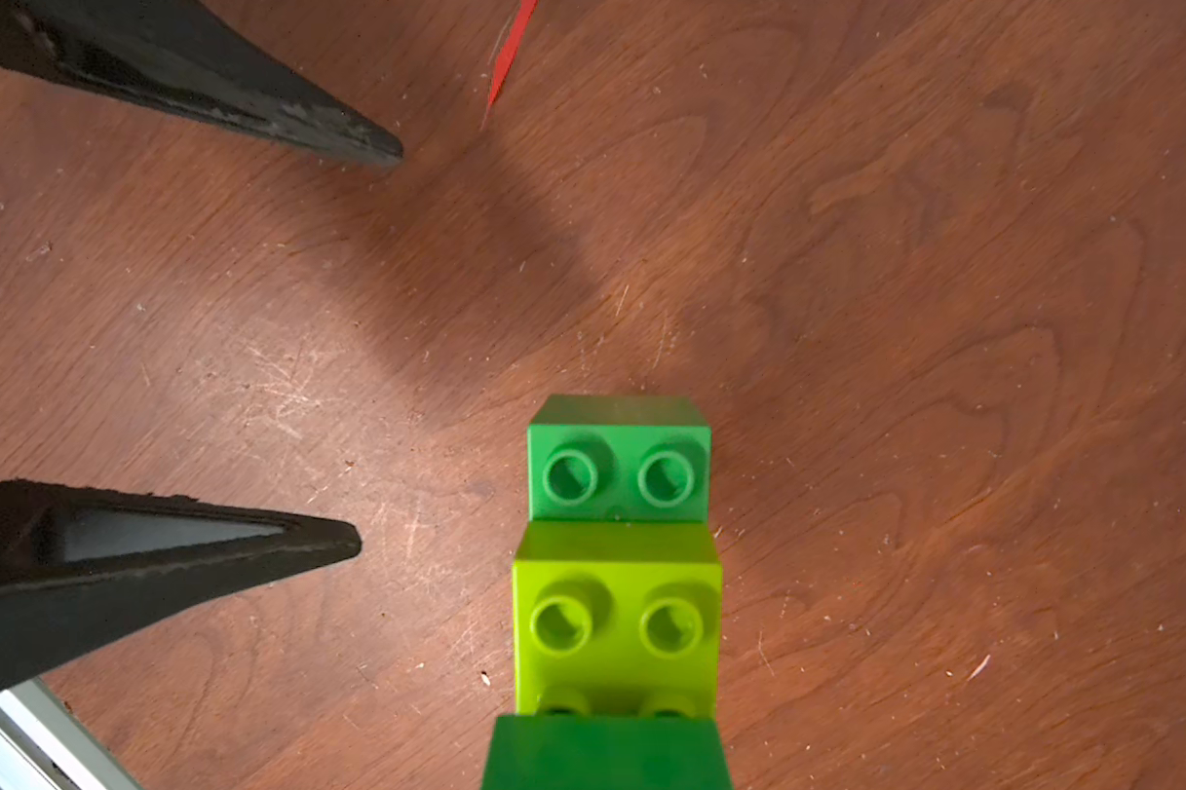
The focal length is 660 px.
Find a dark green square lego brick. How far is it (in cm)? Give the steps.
Position in the image: (615, 452)
Endpoints: (529, 457), (710, 459)
Apparent size = √((710 − 529)² + (459 − 457)²) = 181 px
Physical size ≈ 2.9 cm
Depth = focal length × physical size / apparent size = 660 × 2.9 / 181 = 10.6 cm
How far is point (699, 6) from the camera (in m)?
0.21
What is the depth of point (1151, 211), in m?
0.23
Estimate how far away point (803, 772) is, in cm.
28.4
